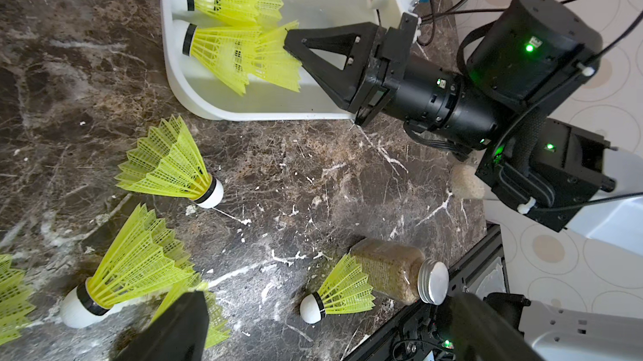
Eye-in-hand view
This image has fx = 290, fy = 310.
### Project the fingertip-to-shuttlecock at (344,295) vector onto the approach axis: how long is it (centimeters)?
Close to 15.3 centimeters.

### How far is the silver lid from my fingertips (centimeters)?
25.8 centimeters in a straight line.

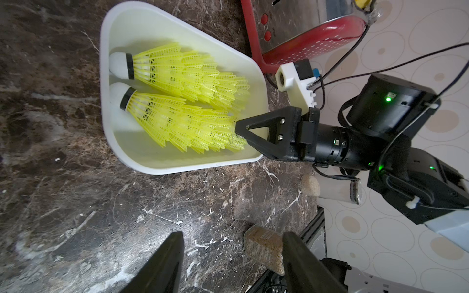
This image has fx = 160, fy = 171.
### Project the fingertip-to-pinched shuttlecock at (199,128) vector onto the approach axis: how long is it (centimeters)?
Close to 14.6 centimeters.

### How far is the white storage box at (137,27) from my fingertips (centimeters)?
21.4 centimeters in a straight line.

